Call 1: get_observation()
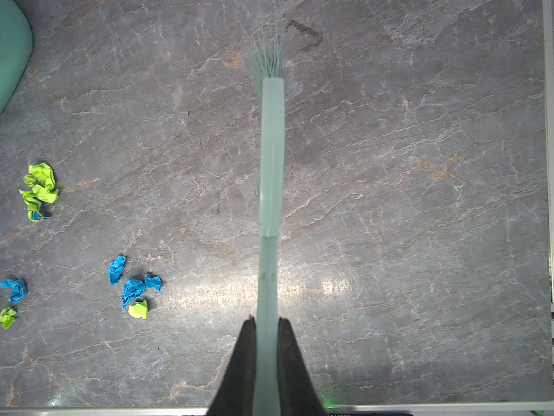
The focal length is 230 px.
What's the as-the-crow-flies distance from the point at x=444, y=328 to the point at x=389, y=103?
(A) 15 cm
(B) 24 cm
B
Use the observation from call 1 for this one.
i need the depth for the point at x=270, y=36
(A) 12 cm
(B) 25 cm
B
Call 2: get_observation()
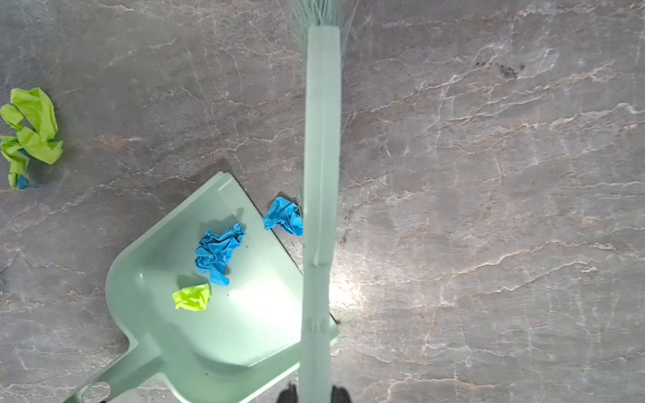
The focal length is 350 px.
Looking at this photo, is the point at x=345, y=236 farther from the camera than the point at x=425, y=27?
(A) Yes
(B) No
A
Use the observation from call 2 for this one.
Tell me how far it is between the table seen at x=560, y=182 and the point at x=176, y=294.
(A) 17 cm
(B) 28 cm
B
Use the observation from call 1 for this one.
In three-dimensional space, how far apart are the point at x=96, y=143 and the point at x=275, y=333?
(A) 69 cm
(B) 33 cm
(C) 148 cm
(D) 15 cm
B
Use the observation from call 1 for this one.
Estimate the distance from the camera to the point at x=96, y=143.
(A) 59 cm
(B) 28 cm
B
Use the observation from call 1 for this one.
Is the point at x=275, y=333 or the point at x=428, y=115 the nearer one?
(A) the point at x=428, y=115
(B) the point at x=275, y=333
B
